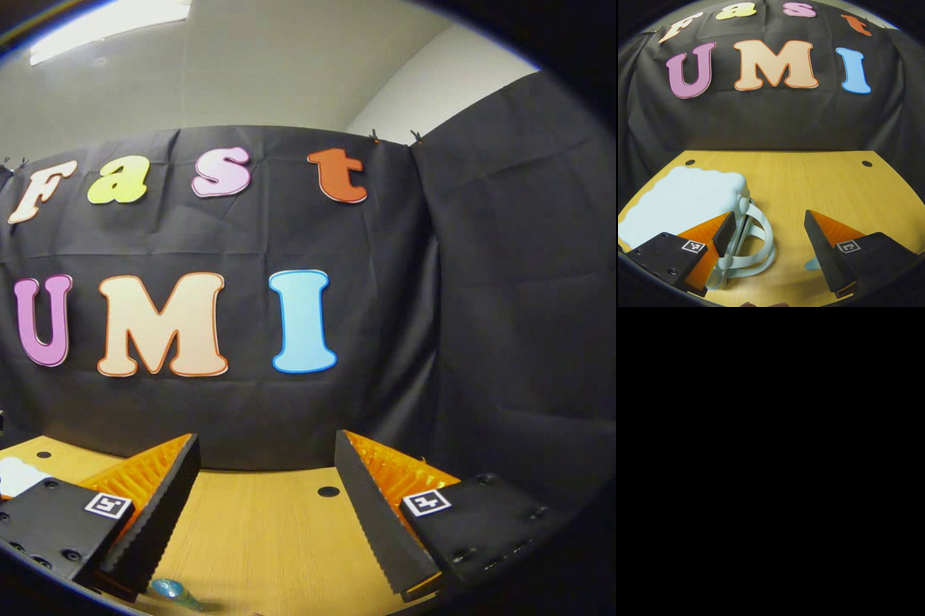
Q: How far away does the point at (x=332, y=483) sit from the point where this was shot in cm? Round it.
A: 61 centimeters
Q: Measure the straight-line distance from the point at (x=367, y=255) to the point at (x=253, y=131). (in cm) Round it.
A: 69 centimeters
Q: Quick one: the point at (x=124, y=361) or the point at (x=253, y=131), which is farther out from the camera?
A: the point at (x=253, y=131)
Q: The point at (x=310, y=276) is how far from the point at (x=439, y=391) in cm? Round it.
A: 60 centimeters
